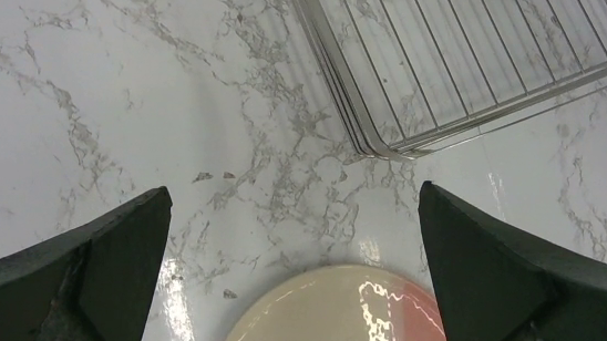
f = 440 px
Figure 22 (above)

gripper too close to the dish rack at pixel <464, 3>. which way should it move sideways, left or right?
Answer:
left
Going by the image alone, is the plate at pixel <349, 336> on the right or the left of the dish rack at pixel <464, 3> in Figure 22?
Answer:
left
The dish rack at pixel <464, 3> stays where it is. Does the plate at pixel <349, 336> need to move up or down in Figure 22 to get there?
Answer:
up
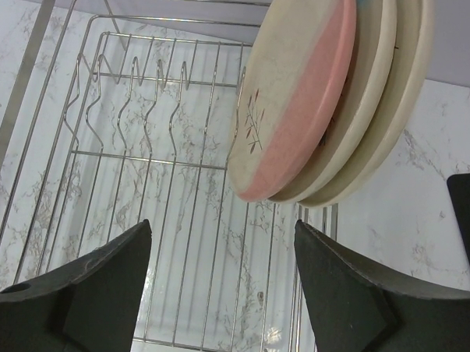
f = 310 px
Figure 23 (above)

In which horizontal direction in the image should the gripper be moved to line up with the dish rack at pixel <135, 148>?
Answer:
left
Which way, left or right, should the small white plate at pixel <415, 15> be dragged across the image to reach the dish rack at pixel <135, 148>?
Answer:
left
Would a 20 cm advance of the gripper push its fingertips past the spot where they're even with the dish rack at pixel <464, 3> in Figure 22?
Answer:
No.
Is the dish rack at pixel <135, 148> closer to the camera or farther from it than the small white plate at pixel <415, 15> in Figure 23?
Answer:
farther
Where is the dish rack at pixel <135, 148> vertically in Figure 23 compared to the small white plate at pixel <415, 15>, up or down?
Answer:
down
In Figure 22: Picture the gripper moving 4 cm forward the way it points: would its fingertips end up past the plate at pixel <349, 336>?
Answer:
Yes.
